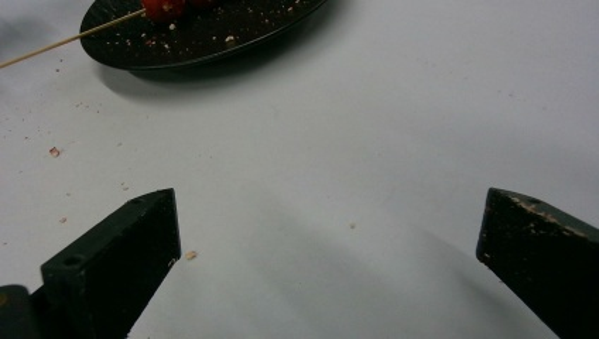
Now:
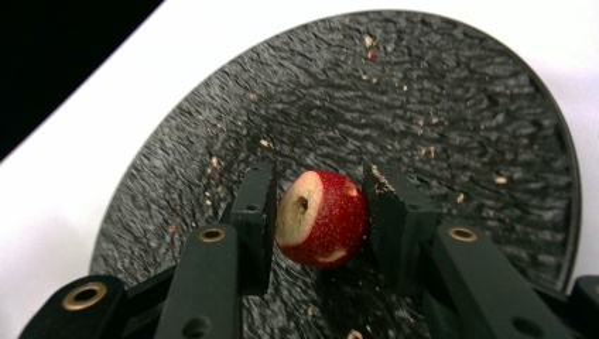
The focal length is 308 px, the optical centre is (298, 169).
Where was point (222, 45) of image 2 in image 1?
out of view
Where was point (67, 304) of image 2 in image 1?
on the gripper
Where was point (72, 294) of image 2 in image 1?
on the gripper
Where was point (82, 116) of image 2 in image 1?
out of view
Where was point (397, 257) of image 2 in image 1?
on the gripper
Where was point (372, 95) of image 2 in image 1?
out of view
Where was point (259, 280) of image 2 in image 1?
on the gripper
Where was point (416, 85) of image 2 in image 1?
out of view
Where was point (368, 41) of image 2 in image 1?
out of view
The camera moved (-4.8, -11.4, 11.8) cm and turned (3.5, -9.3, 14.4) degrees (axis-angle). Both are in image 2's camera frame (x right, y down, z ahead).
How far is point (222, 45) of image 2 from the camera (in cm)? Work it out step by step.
Match in image 1: out of view, so can't triangulate
Depth by eye ≈ 29.1 cm
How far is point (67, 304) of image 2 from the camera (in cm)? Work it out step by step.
Match in image 1: it moves with the camera, so can't triangulate
Depth by eye ≈ 5.1 cm
